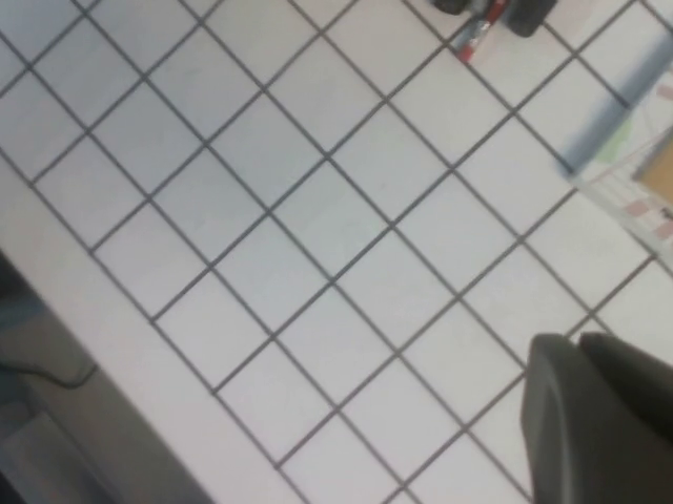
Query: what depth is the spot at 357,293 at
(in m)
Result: The spot at 357,293 sits about 0.321 m away.
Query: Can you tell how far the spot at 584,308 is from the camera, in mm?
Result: Roughly 309 mm from the viewpoint.
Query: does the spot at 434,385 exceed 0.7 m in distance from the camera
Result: No.
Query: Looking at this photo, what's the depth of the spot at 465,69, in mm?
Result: Its depth is about 323 mm.
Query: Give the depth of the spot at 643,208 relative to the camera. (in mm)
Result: 292 mm or so.
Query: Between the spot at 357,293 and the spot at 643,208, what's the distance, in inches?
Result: Looks like 5.4 in.
